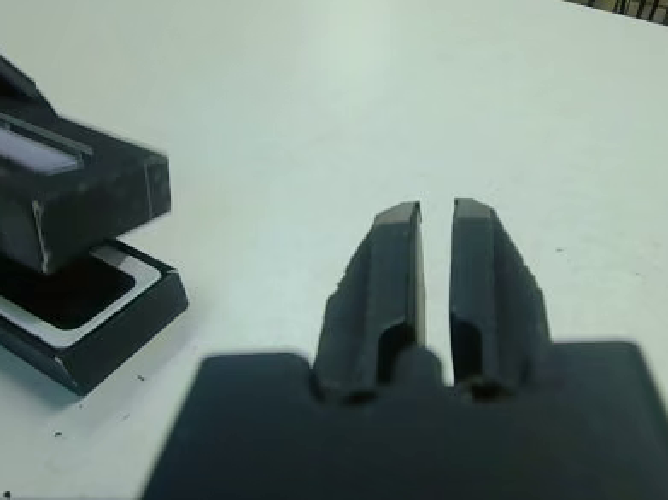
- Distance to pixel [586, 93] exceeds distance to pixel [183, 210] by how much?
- Taking pixel [183, 210] as the reference, pixel [586, 93] is farther away by 9.6 centimetres.
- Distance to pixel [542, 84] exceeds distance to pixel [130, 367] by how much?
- Taking pixel [130, 367] as the reference, pixel [542, 84] is farther away by 17.3 centimetres.
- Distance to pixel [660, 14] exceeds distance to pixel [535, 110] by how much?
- Taking pixel [535, 110] as the reference, pixel [660, 14] is farther away by 174.2 centimetres.
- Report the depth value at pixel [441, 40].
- Pixel [441, 40] sits 44.0 centimetres from the camera.
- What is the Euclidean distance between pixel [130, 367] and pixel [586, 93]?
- Pixel [586, 93] lies at a distance from pixel [130, 367] of about 35.7 centimetres.
